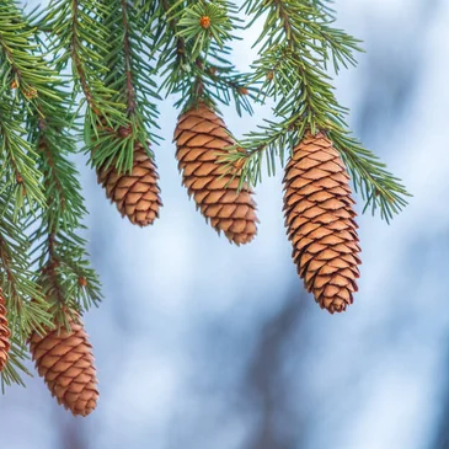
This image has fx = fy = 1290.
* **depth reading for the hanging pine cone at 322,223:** 75.0 centimetres
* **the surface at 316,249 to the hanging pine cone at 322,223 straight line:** 1.7 centimetres
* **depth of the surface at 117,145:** 81.9 centimetres
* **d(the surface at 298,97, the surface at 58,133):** 16.7 centimetres
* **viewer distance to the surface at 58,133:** 84.7 centimetres
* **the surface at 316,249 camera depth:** 74.2 centimetres
